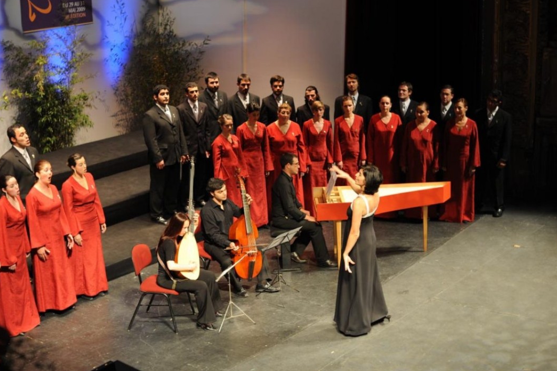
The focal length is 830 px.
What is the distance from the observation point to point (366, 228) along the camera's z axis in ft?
20.8

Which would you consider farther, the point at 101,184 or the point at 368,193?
the point at 101,184

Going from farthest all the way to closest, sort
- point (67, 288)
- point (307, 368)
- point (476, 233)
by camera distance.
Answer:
point (476, 233) → point (67, 288) → point (307, 368)

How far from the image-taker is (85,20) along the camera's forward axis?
34.8ft

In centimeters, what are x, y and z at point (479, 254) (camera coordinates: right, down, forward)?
(196, 67, 814)

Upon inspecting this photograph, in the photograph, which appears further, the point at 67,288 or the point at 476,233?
the point at 476,233

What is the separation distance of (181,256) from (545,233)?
415 cm

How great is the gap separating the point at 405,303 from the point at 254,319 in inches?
51.3

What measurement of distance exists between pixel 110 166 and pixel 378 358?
4.82 meters

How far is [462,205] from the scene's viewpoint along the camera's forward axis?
9114mm

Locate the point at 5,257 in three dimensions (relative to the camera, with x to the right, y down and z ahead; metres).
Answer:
(-2.11, 0.55, 6.44)

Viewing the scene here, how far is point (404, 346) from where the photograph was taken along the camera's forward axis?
6221 millimetres

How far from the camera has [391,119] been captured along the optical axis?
9.24 metres

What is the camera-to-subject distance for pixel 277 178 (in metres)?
7.85

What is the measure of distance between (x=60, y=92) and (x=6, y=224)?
408cm

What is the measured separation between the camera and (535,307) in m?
6.89

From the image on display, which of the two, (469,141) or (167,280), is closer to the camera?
(167,280)

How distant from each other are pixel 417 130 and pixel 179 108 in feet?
8.52

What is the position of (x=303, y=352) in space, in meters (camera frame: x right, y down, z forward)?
(0.18, 1.23, 6.17)

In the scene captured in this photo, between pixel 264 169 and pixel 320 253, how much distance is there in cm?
148

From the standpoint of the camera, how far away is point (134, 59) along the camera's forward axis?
1137 cm

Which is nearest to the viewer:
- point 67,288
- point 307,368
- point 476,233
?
point 307,368

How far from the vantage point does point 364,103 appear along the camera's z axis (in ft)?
31.4
